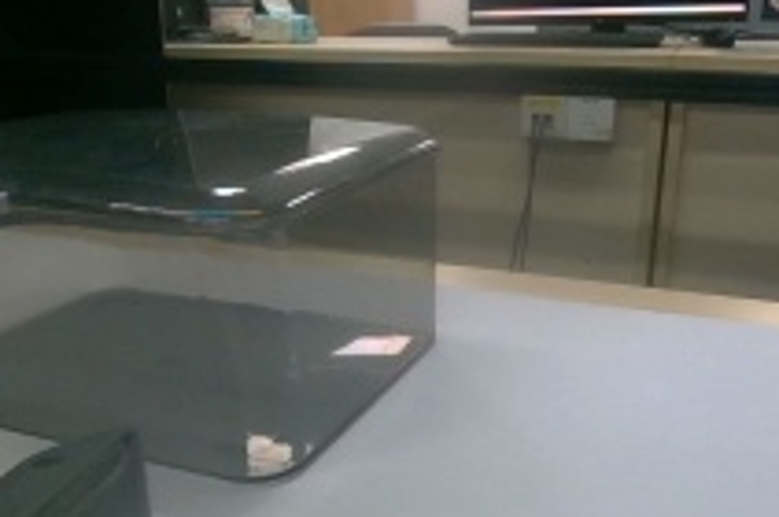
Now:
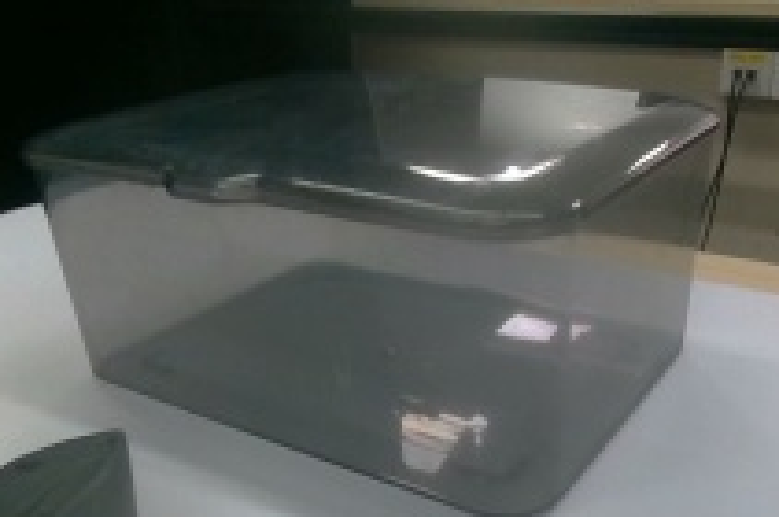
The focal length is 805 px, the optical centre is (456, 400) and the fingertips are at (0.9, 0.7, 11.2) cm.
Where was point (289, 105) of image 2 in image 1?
[55, 135]
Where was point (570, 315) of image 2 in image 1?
[311, 311]
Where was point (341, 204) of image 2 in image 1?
[85, 213]
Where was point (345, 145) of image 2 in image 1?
[94, 166]
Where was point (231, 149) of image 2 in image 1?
out of view
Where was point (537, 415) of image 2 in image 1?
[284, 396]
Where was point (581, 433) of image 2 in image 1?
[328, 409]
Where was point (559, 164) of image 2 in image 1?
[284, 173]
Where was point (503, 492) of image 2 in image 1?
[256, 460]
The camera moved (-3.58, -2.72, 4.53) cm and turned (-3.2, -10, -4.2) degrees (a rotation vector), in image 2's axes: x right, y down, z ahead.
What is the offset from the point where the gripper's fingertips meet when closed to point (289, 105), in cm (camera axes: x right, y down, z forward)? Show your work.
Match in image 1: (55, 135)
Lens distortion: small
Without the rotation = (55, 135) rotated by (3.2, 10, 4.2) degrees = (232, 81)
Disparity in x = 232 − 289 = -57 px
Pixels from centre = 232 − 456 = -224 px
Depth = (focal length × move right − pixels from centre × move ahead) ÷ disparity = (805 × (-3.58) − (-224) × 4.53) ÷ (-57) = (-2881.9 − (-1014.72)) ÷ (-57) = -1867.18 ÷ (-57) = 32.8 cm
Right of the camera = (x − centre x) × depth ÷ focal length = (289 − 456) × 32.8 ÷ 805 = -6.8 cm
Down from the camera = (y − centre y) × depth ÷ focal length = (105 − 400) × 32.8 ÷ 805 = -12.0 cm
From the fingertips = (right, down, depth) − fingertips = (-6.8, -12.0, 32.8) − (0.9, 0.7, 11.2) = (-7.7, -12.7, 21.6) cm
Between the fingers? no
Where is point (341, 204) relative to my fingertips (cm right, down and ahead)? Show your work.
Match in image 1: (85, 213)
Lens distortion: small
Without the rotation = (85, 213) rotated by (3.2, 10, 4.2) degrees = (255, 157)
Disparity in x = 255 − 341 = -86 px
Pixels from centre = 255 − 456 = -201 px
Depth = (focal length × move right − pixels from centre × move ahead) ÷ disparity = (805 × (-3.58) − (-201) × 4.53) ÷ (-86) = (-2881.9 − (-910.53)) ÷ (-86) = -1971.37 ÷ (-86) = 22.9 cm
Right of the camera = (x − centre x) × depth ÷ focal length = (341 − 456) × 22.9 ÷ 805 = -3.3 cm
Down from the camera = (y − centre y) × depth ÷ focal length = (204 − 400) × 22.9 ÷ 805 = -5.6 cm
From the fingertips = (right, down, depth) − fingertips = (-3.3, -5.6, 22.9) − (0.9, 0.7, 11.2) = (-4.2, -6.3, 11.7) cm
Between the fingers? no
